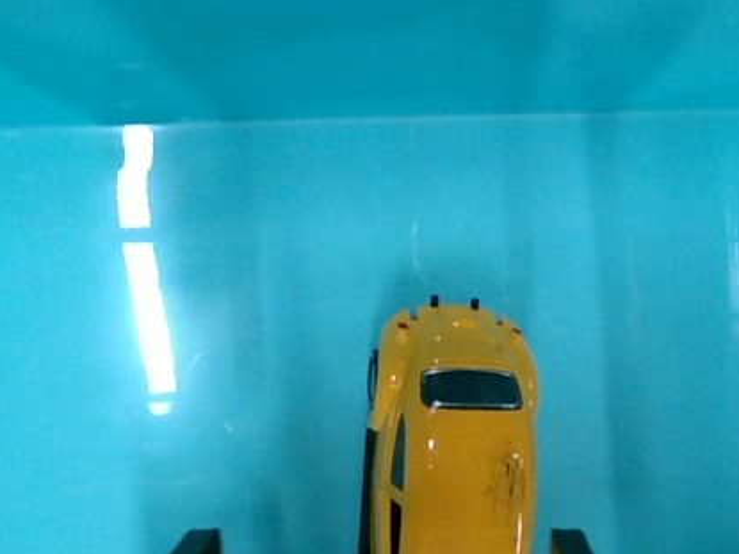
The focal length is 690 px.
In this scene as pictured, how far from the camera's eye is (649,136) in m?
0.21

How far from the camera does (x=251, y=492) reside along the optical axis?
20.2 cm

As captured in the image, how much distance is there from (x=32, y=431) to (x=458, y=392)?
0.12 metres

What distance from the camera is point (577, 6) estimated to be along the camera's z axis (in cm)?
13.5

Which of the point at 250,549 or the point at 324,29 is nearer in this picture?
the point at 324,29

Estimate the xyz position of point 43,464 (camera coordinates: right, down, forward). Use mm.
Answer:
(-89, 52, 196)

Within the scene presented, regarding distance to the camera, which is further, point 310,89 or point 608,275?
point 608,275

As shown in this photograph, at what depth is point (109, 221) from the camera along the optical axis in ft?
0.64

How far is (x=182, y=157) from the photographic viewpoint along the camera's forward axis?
7.77 inches

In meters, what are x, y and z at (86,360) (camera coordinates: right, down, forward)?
(-0.078, 0.023, 0.197)

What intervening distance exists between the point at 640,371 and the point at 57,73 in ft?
0.59

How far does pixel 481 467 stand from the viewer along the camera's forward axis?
0.16 metres

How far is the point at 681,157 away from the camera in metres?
0.21

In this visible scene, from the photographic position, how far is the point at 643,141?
0.693 ft

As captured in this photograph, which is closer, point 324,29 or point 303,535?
point 324,29

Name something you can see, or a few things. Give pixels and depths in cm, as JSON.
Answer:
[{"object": "car", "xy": [451, 490], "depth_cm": 15.9}, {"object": "bin floor", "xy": [709, 394], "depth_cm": 21.6}]

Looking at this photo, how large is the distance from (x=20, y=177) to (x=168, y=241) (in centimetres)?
4.1

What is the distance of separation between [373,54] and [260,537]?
5.41 inches
